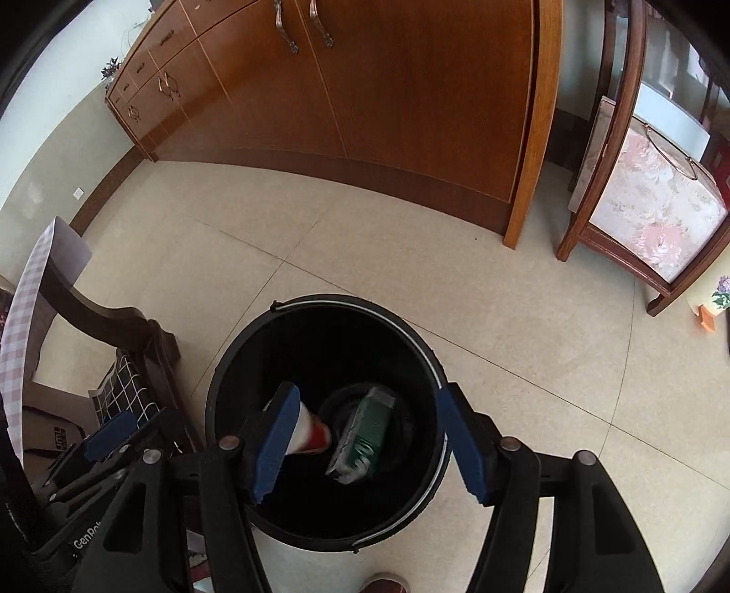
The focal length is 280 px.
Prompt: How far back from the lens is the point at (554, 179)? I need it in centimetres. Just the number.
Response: 59.9

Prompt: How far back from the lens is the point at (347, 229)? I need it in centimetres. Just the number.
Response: 63.6

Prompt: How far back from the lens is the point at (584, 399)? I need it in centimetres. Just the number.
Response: 37.9

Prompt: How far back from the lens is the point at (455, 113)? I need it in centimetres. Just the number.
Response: 35.1

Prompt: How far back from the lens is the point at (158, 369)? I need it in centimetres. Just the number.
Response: 46.4

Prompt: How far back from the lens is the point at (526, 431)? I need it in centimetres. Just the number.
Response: 38.6

